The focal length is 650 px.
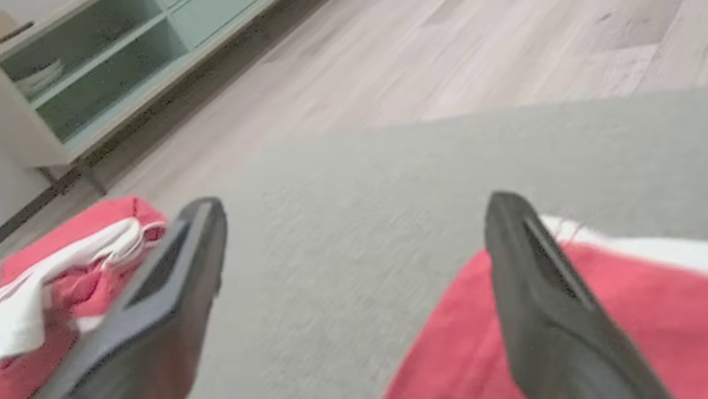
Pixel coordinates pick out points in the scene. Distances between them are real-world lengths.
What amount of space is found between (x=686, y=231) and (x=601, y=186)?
0.06 m

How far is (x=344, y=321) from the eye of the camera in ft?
0.98

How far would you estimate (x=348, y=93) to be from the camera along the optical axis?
1647 millimetres

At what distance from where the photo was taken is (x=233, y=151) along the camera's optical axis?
172.3cm

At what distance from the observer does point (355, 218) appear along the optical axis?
370 millimetres

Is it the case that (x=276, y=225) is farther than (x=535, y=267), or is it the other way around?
(x=276, y=225)

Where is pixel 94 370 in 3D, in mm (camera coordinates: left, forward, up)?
(30, 75, -19)

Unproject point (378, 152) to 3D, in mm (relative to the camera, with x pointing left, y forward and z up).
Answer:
(-16, 440, 32)

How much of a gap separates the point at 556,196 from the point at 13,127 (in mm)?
1930

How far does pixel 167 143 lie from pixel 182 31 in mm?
375

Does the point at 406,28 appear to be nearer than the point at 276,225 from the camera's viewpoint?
No

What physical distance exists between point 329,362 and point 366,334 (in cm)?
1.9

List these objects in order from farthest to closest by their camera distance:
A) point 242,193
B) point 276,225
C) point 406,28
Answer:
point 406,28 > point 242,193 > point 276,225

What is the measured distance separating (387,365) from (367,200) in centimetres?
14.0

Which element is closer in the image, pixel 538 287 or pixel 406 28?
pixel 538 287

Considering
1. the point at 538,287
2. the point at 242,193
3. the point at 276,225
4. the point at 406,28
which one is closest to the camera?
the point at 538,287

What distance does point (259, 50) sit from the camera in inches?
96.04

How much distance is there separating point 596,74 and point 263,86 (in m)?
1.18

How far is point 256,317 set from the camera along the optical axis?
338 millimetres

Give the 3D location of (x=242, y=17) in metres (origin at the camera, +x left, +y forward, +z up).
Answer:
(0.391, 2.249, 0.637)

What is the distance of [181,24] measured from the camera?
208.7 cm

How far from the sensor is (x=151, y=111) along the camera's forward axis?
95.23 inches

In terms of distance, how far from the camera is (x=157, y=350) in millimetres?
80
